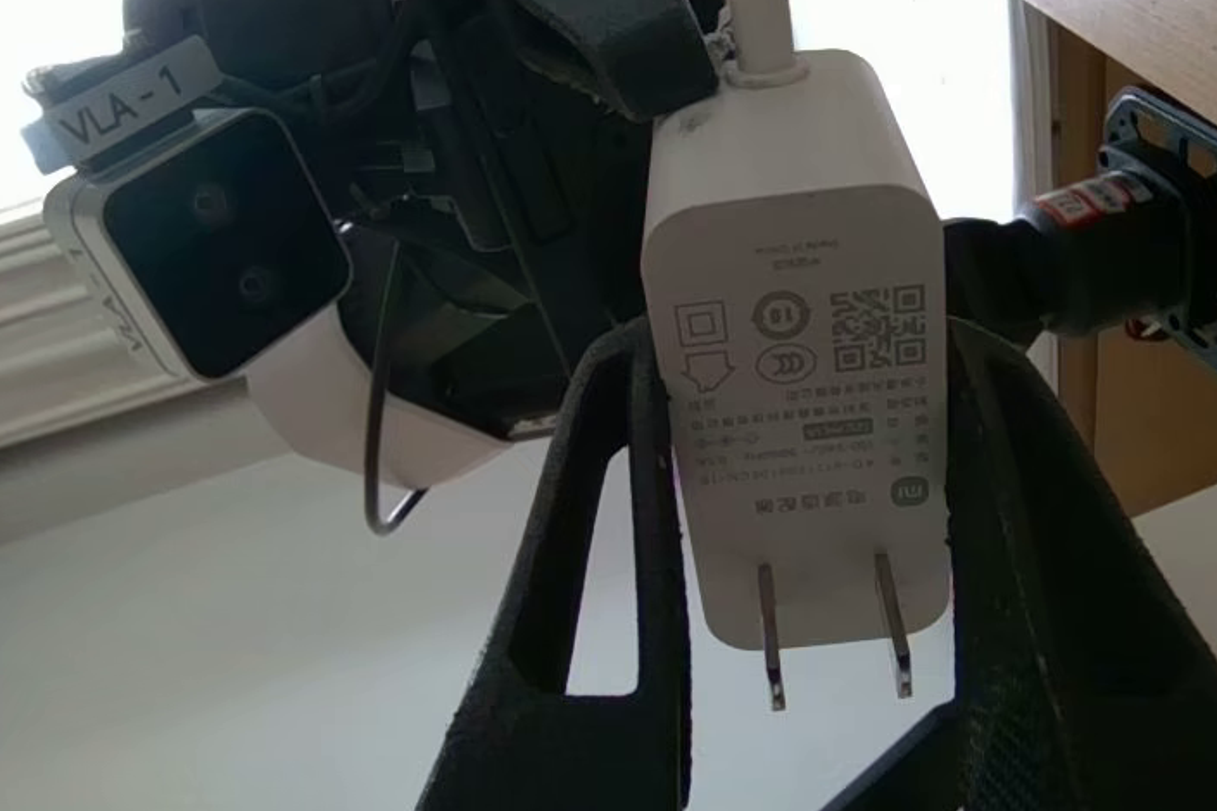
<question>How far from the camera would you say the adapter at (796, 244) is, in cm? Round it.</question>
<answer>11 cm</answer>
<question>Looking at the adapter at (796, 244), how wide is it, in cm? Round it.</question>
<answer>3 cm</answer>
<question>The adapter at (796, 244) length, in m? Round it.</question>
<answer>0.07 m</answer>
